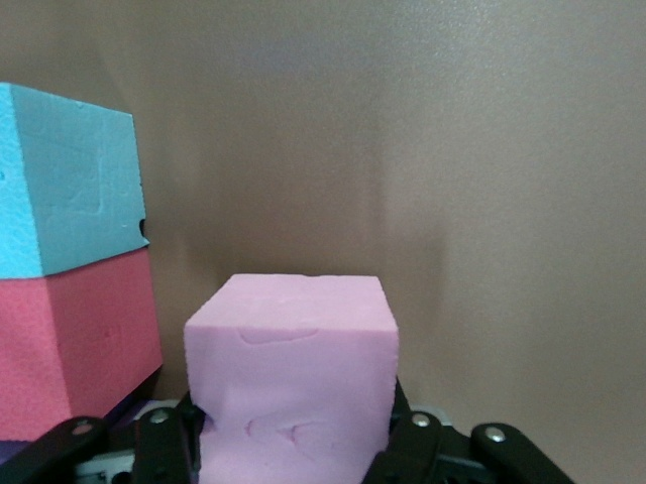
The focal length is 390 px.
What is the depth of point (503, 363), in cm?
17.3
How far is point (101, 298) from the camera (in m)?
0.15
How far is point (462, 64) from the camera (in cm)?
15.3
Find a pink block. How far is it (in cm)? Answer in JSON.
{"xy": [293, 353], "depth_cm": 11.1}
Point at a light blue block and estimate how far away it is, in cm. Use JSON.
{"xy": [73, 212], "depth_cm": 13.5}
